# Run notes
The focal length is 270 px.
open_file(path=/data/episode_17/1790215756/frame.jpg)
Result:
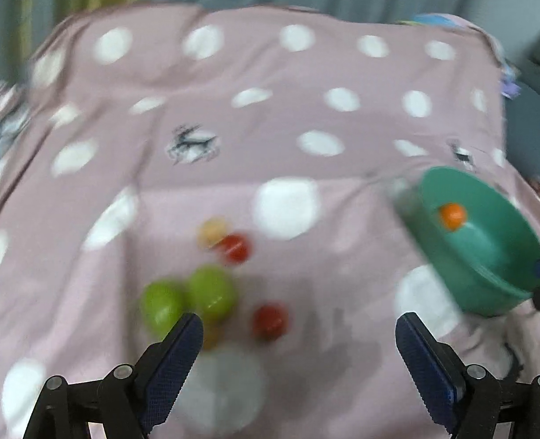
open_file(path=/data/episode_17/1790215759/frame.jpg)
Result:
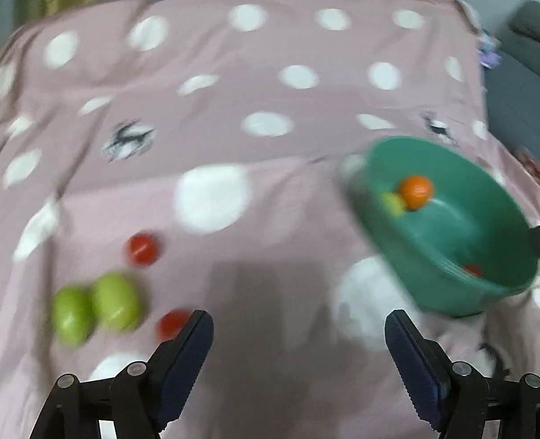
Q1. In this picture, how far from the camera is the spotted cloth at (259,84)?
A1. Its depth is about 468 millimetres.

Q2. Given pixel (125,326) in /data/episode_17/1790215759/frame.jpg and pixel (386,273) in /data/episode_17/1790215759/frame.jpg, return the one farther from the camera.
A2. pixel (386,273) in /data/episode_17/1790215759/frame.jpg

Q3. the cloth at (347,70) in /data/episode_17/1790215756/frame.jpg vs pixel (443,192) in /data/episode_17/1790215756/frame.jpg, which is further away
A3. The farther one is the cloth at (347,70) in /data/episode_17/1790215756/frame.jpg.

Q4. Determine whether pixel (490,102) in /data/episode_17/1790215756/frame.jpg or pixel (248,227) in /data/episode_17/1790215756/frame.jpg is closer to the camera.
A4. Pixel (248,227) in /data/episode_17/1790215756/frame.jpg, by the look of it.

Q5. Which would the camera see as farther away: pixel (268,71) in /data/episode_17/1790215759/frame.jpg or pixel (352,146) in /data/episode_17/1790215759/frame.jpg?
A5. Pixel (268,71) in /data/episode_17/1790215759/frame.jpg is farther.

